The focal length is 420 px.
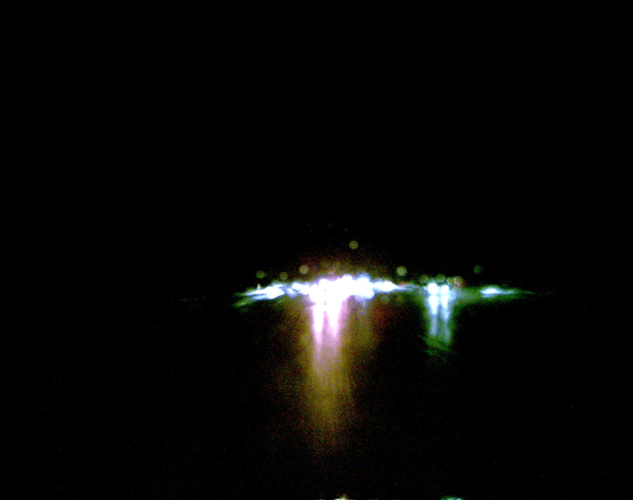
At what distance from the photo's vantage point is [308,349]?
1040 centimetres

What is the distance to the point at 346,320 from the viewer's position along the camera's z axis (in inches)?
706

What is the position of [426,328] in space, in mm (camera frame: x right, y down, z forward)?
(3793, 2678, 14099)

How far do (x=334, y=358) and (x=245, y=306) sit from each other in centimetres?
2292

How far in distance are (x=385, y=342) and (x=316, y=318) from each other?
840 centimetres

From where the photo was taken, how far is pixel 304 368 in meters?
8.10

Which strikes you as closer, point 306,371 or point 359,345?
point 306,371

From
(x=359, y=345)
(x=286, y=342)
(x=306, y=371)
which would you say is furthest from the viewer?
(x=286, y=342)

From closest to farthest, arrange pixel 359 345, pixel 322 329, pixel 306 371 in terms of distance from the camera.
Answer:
pixel 306 371 < pixel 359 345 < pixel 322 329

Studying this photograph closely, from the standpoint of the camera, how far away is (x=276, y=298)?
39284 millimetres

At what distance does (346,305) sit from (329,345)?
743 inches

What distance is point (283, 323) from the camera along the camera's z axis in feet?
59.0

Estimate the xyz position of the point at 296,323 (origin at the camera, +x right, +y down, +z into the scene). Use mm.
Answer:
(-850, 3095, 17444)

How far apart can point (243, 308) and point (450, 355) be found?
73.6 feet

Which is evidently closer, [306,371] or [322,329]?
[306,371]

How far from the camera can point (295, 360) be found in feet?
29.8

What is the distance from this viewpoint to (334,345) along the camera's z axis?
11.0 metres

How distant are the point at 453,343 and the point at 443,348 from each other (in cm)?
72

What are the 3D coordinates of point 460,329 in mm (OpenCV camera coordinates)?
(4609, 2552, 13088)

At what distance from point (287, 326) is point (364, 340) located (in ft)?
17.2

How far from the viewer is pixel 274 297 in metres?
39.1

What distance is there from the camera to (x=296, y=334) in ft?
44.1
